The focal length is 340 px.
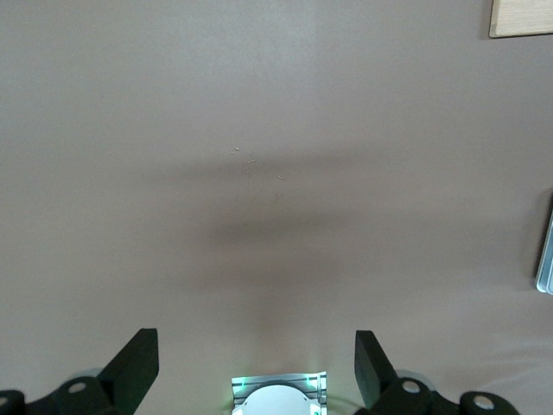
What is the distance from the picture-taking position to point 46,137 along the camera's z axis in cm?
50.2

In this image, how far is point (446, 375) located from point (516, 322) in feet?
0.593

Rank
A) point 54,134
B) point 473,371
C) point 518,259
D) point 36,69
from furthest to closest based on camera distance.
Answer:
point 473,371 → point 518,259 → point 54,134 → point 36,69

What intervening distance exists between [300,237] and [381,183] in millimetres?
163

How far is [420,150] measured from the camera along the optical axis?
0.535 meters

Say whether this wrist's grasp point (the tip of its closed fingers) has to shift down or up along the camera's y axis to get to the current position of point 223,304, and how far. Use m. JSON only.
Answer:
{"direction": "down", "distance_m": 0.111}

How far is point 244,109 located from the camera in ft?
1.644

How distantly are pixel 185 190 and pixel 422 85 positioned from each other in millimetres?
401

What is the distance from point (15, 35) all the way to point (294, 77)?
1.265ft

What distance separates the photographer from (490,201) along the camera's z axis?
1.875 ft

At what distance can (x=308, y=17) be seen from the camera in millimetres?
462

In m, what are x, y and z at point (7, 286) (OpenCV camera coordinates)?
(-0.481, 0.133, 0.588)

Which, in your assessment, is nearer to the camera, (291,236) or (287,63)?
(287,63)

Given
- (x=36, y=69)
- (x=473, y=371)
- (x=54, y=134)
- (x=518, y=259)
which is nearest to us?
(x=36, y=69)

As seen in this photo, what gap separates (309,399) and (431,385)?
10.43 inches

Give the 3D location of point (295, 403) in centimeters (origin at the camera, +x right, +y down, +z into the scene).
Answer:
(3.3, 38.3, 66.3)

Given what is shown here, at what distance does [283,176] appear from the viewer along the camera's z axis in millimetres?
540

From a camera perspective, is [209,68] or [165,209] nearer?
[209,68]

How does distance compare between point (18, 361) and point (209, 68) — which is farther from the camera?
point (18, 361)

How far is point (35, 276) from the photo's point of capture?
1.915 ft

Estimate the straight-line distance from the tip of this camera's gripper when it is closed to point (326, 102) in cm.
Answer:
41.5

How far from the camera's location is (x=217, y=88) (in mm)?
489

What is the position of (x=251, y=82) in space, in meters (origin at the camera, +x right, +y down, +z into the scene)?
(-0.041, -0.188, 0.488)

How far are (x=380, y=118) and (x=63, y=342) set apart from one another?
704mm

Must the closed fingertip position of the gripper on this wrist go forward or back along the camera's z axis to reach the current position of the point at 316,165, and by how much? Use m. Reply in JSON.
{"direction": "forward", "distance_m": 0.372}

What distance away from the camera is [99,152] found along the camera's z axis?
51.4cm

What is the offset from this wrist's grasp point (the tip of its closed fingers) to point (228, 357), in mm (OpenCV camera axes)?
(-91, 230, 502)
